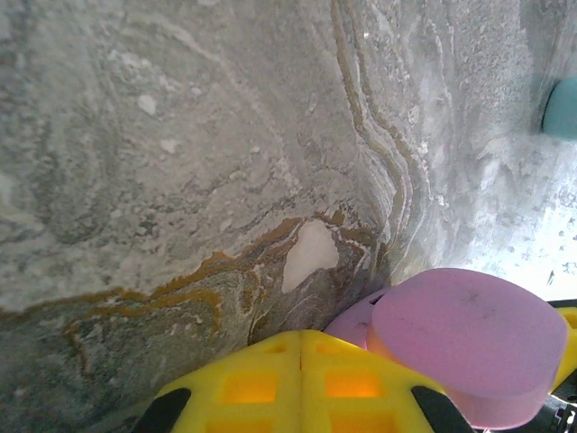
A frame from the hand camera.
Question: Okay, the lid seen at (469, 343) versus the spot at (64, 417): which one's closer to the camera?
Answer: The spot at (64, 417).

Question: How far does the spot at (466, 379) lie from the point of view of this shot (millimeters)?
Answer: 74 millimeters.

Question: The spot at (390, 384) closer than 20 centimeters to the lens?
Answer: Yes.

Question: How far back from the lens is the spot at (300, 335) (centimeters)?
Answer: 8.5 centimeters.

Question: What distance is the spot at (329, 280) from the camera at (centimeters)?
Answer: 10.1 centimeters.

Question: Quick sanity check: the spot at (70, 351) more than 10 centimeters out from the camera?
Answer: No.

